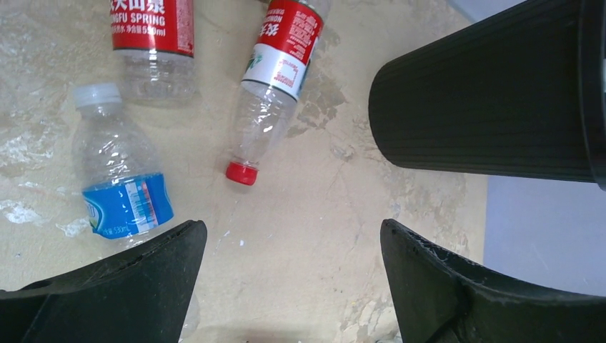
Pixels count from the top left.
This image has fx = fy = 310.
Question: If this shot were printed on clear film and looked at from the front, would the blue-labelled bottle located at (116, 162) appear on the right or left of the white-labelled bottle located at (272, 83)?
Answer: left

Question: Would pushing the blue-labelled bottle located at (116, 162) toward the gripper mean moving it leftward in the camera's view?
Answer: no

